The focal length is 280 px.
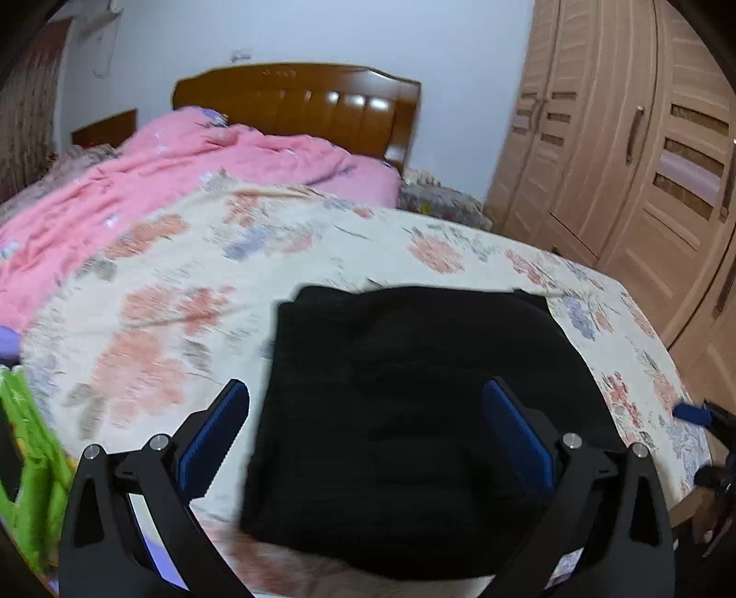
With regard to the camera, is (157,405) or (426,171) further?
(426,171)

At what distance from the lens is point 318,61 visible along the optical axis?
126.8 centimetres

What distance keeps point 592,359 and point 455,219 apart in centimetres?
127.2

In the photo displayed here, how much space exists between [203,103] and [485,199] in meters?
2.076

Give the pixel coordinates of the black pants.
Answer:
(414, 414)

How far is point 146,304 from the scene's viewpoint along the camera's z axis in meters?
0.244

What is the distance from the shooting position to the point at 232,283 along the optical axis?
30.5 cm

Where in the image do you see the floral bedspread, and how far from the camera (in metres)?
[193,285], 0.288 metres

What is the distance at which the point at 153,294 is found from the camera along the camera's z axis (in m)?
0.258

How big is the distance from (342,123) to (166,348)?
1.621m

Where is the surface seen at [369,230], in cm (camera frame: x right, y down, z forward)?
(0.1, -12.3, 46.1)

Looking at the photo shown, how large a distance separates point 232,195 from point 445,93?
1.557 metres

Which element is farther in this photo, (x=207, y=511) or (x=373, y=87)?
(x=373, y=87)

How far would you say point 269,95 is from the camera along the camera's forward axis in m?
1.337

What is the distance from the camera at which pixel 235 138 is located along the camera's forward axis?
1.152 m

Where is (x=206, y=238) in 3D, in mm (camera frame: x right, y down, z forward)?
(-246, -101, 375)

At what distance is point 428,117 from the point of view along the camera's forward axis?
145.8 cm

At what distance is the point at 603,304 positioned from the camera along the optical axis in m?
0.435

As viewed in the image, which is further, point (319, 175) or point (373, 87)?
point (373, 87)

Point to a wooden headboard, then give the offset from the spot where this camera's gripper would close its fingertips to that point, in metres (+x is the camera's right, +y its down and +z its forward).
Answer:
[299,106], offset (-0.412, -1.222, 1.237)

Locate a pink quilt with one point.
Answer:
[161, 175]
